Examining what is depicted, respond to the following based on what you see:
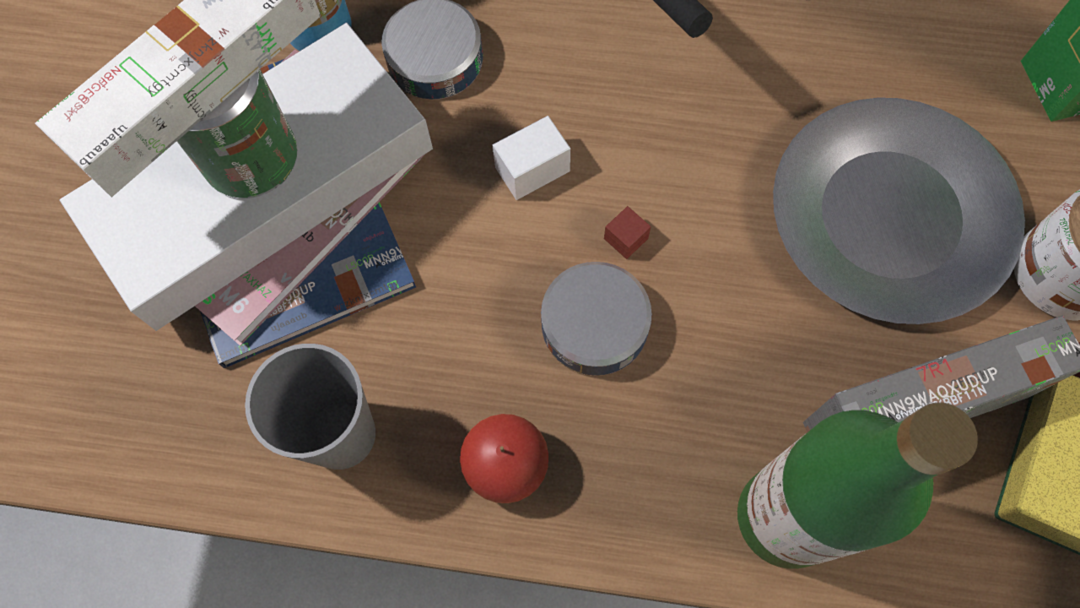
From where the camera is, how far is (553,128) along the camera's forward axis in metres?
0.774

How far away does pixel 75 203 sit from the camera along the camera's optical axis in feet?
2.360

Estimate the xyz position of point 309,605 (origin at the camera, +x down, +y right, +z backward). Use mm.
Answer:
(438, -336, -1389)

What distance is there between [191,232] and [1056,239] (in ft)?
2.100

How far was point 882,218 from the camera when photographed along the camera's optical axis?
78.5 cm

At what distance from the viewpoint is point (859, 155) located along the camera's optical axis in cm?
80.4

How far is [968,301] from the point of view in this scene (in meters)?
0.746

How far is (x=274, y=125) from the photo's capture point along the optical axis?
0.669m

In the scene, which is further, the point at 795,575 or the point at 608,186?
the point at 608,186

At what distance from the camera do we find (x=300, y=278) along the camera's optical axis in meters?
0.761

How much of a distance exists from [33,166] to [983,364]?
77.3 cm

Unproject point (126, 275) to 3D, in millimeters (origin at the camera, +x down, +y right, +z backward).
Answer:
(-21, -304, -699)

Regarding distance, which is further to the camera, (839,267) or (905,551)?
(839,267)

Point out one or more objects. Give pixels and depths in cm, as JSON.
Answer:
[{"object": "cup", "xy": [310, 407], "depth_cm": 72.3}, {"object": "block", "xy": [531, 157], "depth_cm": 76.6}]

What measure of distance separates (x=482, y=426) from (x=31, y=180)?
0.456m

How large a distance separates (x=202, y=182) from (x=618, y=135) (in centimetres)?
34.2

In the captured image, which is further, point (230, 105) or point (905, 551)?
point (905, 551)

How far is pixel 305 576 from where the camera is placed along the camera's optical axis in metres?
1.402
